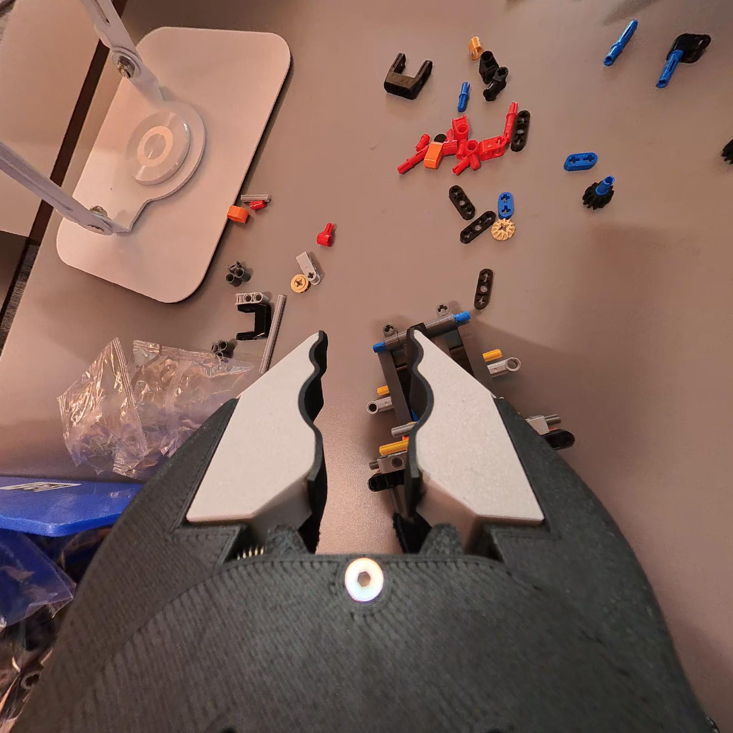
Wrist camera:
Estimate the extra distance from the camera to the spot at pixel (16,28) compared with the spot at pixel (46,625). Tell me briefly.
I'd say 204mm.
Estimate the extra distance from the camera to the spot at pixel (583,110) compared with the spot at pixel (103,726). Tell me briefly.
I'd say 144mm.
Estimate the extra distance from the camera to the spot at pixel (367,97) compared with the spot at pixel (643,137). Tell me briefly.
I'd say 47mm.
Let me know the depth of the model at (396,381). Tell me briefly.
Roughly 178mm.
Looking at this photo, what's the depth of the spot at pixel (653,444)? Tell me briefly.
153mm from the camera.
